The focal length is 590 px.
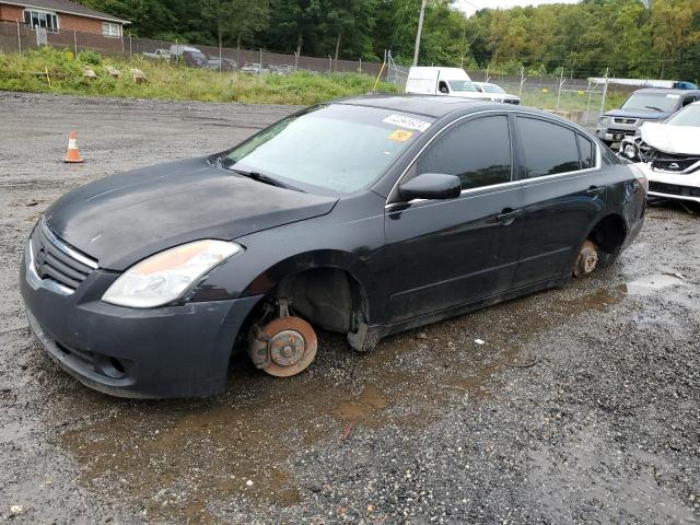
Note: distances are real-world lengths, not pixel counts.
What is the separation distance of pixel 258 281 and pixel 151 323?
1.79ft

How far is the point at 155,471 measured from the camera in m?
2.63

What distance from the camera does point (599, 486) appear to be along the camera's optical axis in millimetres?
2766

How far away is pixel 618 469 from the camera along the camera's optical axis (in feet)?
9.50

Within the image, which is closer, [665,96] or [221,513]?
[221,513]

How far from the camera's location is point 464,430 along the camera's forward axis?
123 inches

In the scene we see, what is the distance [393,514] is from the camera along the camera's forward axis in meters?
2.49

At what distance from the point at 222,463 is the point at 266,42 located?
64652mm

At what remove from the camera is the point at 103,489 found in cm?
250

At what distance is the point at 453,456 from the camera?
2900 millimetres

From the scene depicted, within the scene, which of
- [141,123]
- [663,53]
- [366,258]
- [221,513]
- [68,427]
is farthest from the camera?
[663,53]

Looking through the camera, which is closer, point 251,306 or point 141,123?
point 251,306

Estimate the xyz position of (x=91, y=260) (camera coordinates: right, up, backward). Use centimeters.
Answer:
(-127, 1, -288)

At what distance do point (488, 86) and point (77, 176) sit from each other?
2241 centimetres

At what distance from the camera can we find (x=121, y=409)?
304 centimetres

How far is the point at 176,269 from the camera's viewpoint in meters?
2.83

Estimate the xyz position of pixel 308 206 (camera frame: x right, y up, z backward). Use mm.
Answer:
(-229, 315, -3281)

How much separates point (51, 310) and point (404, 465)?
188cm

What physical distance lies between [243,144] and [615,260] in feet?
12.4

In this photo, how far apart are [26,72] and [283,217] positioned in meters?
22.2

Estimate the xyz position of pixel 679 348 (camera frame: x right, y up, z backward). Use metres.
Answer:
(2.42, -0.63, -4.32)

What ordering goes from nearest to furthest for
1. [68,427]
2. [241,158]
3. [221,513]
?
1. [221,513]
2. [68,427]
3. [241,158]

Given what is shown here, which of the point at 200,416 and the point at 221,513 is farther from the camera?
the point at 200,416
